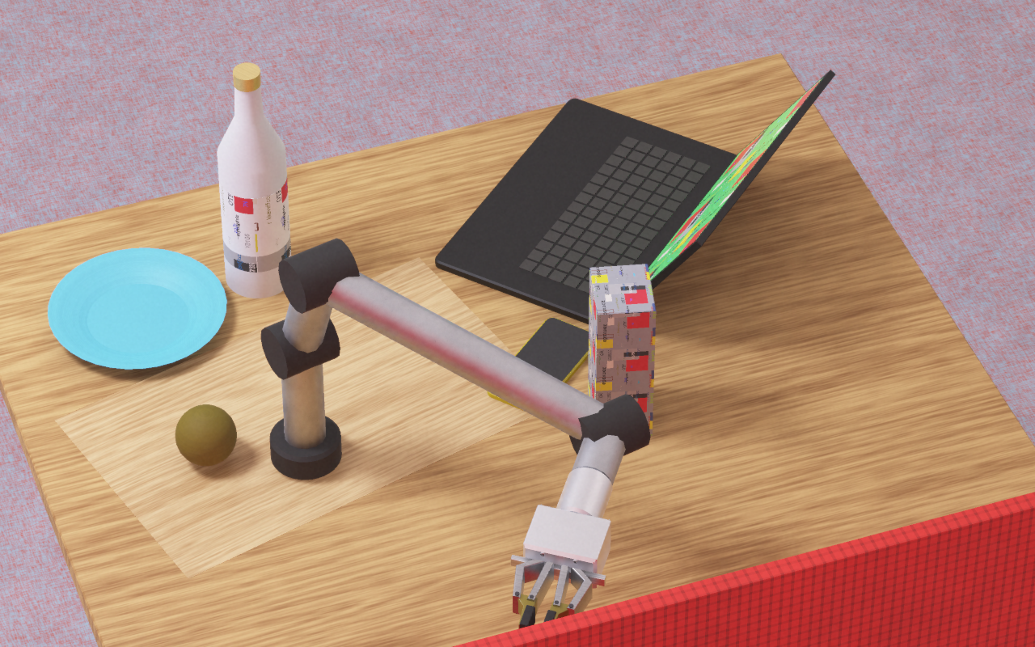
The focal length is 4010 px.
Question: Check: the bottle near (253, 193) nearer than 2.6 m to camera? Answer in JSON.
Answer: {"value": false}

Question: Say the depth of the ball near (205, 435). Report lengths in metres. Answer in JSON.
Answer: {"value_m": 4.30}

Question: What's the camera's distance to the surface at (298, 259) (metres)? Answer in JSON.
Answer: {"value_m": 4.10}

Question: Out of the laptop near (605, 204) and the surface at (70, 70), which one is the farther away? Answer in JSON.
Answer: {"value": "surface at (70, 70)"}

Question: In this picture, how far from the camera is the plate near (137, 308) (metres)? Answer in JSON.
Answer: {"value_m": 4.53}

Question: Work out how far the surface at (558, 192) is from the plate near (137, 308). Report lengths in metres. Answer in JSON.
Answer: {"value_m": 0.51}

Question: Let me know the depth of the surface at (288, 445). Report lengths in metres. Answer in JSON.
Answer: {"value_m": 4.32}

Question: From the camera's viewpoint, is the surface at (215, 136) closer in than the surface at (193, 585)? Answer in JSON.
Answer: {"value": false}

